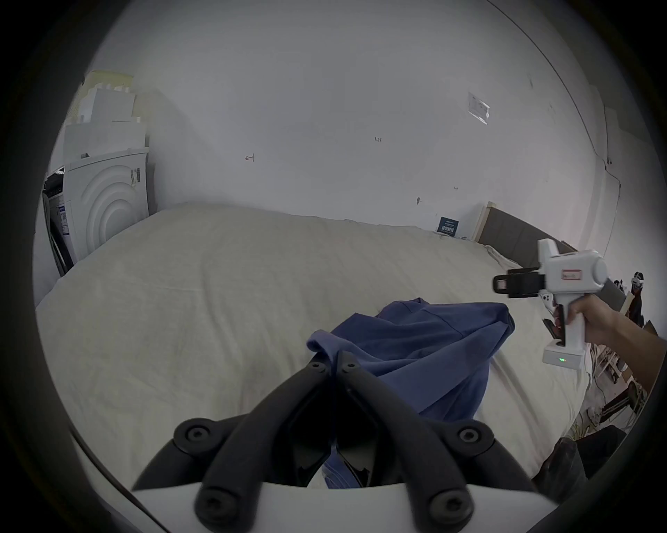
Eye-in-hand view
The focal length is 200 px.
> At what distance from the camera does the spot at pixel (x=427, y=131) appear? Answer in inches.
34.5 inches
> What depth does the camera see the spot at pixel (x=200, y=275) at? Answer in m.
0.375 metres
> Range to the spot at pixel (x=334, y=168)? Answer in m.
0.939 metres
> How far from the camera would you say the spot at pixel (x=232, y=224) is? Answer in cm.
66.6 centimetres
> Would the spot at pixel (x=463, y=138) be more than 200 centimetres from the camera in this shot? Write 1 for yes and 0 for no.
0
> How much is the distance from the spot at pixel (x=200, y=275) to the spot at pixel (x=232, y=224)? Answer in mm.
352 millimetres
